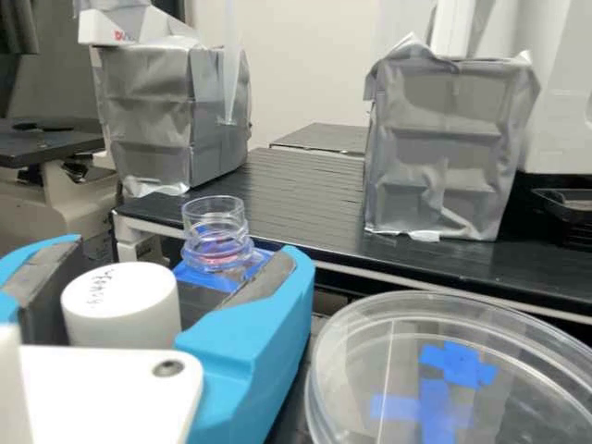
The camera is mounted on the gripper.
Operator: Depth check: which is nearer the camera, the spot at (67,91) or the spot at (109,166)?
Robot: Between the spot at (67,91) and the spot at (109,166), the lens is nearest to the spot at (109,166).
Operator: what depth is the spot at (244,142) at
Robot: The spot at (244,142) lies at roughly 41.9 cm from the camera.
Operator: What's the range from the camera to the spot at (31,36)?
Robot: Relative to the camera, the spot at (31,36) sits at a depth of 41.8 cm.
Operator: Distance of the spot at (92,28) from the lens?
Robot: Along the camera's viewing axis, the spot at (92,28) is 31.2 cm out.
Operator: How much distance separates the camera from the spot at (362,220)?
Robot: Looking through the camera, the spot at (362,220) is about 30.2 cm away.
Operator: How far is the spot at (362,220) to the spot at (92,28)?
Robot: The distance of the spot at (362,220) from the spot at (92,28) is about 25.3 cm.
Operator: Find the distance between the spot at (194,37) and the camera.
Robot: Seen from the camera, the spot at (194,37) lies at a depth of 40.6 cm.
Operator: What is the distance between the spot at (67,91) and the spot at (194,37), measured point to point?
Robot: The vector from the spot at (67,91) to the spot at (194,37) has a length of 93.5 cm.
